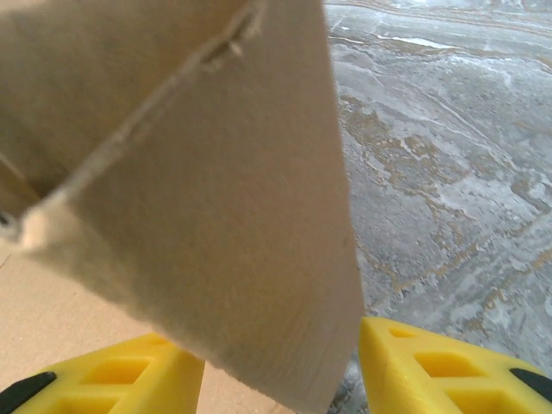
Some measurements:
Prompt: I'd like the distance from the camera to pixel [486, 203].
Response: about 0.210m

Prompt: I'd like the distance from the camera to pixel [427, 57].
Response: about 0.278m

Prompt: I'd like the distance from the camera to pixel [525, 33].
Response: about 0.261m

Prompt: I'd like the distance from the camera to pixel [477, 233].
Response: about 0.203m

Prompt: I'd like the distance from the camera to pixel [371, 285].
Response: about 0.207m

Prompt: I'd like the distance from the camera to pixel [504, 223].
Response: about 0.201m

